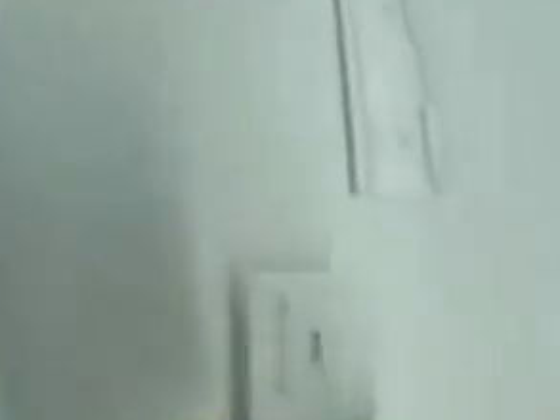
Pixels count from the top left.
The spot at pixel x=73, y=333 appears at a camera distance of 131 mm.
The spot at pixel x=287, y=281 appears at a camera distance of 100 mm.
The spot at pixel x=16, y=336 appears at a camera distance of 128 mm.
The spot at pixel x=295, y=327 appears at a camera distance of 98 mm.
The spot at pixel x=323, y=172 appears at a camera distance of 145 mm.
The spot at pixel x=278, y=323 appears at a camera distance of 99 mm.
